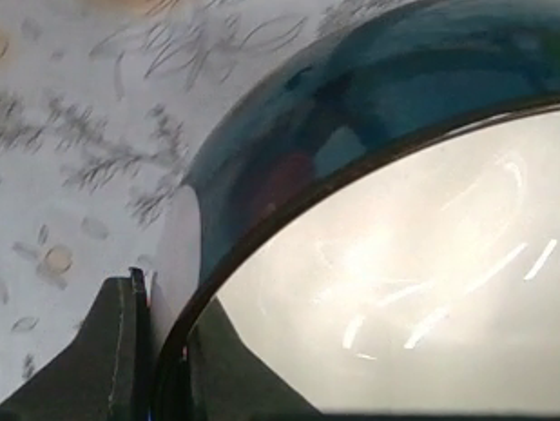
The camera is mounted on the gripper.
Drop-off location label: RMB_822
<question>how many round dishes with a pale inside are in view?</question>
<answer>There is one.</answer>
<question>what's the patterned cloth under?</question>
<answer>The patterned cloth is under the blue dish with the dark rim.</answer>
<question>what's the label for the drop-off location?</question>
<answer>RMB_822</answer>
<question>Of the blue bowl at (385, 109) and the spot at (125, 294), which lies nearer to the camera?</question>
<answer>The blue bowl at (385, 109).</answer>
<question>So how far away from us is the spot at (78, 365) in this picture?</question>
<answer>9.6 centimeters.</answer>
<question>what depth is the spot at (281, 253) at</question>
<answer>15.9 centimeters.</answer>
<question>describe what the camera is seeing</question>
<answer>A close view of part of a shiny blue dish with a dark rim and glossy cream inside, on a pale cloth printed with leaves and flowers, with dark gripper parts at the lower left.</answer>
